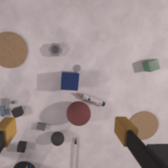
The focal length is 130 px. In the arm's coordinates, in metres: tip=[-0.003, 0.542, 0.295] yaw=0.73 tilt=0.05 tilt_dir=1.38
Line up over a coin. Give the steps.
Coin: at (77, 67)
Going straight down, the gripper lands at: (61, 84)
Offset right in the picture ~ 0.044 m
Offset up in the picture ~ 0.041 m
Picture right, in the arm's axes = (cos(yaw), sin(yaw)) = (cos(0.73), sin(0.73)) = (0.745, 0.667)
Picture up, in the arm's axes = (-sin(yaw), cos(yaw)) = (-0.667, 0.745)
Move = offset right * picture right + offset up * picture up = 0.044 * (0.745, 0.667) + 0.041 * (-0.667, 0.745) = (0.005, 0.060) m
Goal = tip + move = (-0.003, 0.542) + (0.005, 0.060) = (0.002, 0.602) m
Distance to move = sqrt(0.005**2 + 0.060**2) = 0.060 m
Lined up before the move (within 0.02 m)? 0.060 >= 0.02, so no
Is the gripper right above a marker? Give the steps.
Marker: at (91, 99)
Going straight down, the gripper lands at: (61, 84)
Offset right in the picture ~ 0.084 m
Offset up in the picture ~ -0.050 m
Picture right, in the arm's axes = (cos(yaw), sin(yaw)) = (cos(0.73), sin(0.73)) = (0.745, 0.667)
Picture up, in the arm's axes = (-sin(yaw), cos(yaw)) = (-0.667, 0.745)
Move = offset right * picture right + offset up * picture up = 0.084 * (0.745, 0.667) + (-0.050) * (-0.667, 0.745) = (0.096, 0.019) m
Goal = tip + move = (-0.003, 0.542) + (0.096, 0.019) = (0.093, 0.561) m
Distance to move = sqrt(0.096**2 + 0.019**2) = 0.098 m
Lined up (within 0.02 m)? 0.098 >= 0.02, so no
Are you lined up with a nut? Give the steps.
Nut: at (52, 46)
Going straight down, the gripper lands at: (61, 84)
Offset right in the picture ~ -0.024 m
Offset up in the picture ~ 0.096 m
Picture right, in the arm's axes = (cos(yaw), sin(yaw)) = (cos(0.73), sin(0.73)) = (0.745, 0.667)
Picture up, in the arm's axes = (-sin(yaw), cos(yaw)) = (-0.667, 0.745)
Move = offset right * picture right + offset up * picture up = -0.024 * (0.745, 0.667) + 0.096 * (-0.667, 0.745) = (-0.082, 0.056) m
Goal = tip + move = (-0.003, 0.542) + (-0.082, 0.056) = (-0.085, 0.598) m
Distance to move = sqrt((-0.082)**2 + 0.056**2) = 0.099 m
Lined up (within 0.02 m)? 0.099 >= 0.02, so no
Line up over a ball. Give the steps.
Ball: at (78, 113)
Going straight down, the gripper lands at: (61, 84)
Offset right in the picture ~ 0.041 m
Offset up in the picture ~ -0.071 m
Picture right, in the arm's axes = (cos(yaw), sin(yaw)) = (cos(0.73), sin(0.73)) = (0.745, 0.667)
Picture up, in the arm's axes = (-sin(yaw), cos(yaw)) = (-0.667, 0.745)
Move = offset right * picture right + offset up * picture up = 0.041 * (0.745, 0.667) + (-0.071) * (-0.667, 0.745) = (0.078, -0.026) m
Goal = tip + move = (-0.003, 0.542) + (0.078, -0.026) = (0.075, 0.516) m
Distance to move = sqrt(0.078**2 + (-0.026)**2) = 0.082 m
Lined up before the move (within 0.02 m)? 0.082 >= 0.02, so no
